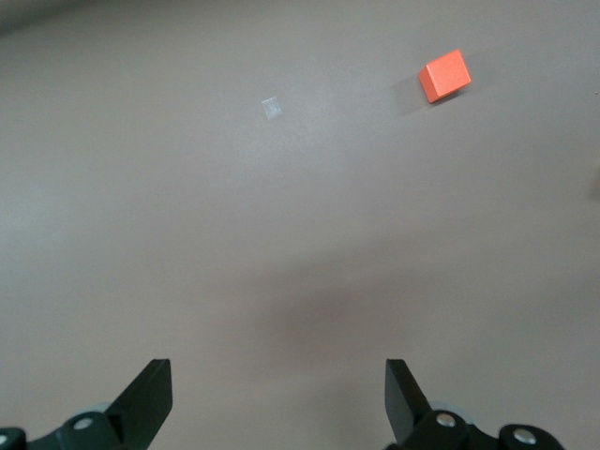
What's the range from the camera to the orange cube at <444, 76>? 20.2 inches
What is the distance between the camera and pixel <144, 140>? 23.2 inches
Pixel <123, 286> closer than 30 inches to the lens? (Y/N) Y
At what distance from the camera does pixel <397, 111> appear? 22.1 inches
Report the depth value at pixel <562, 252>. 22.6 inches
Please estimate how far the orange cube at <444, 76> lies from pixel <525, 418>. 22.8 inches
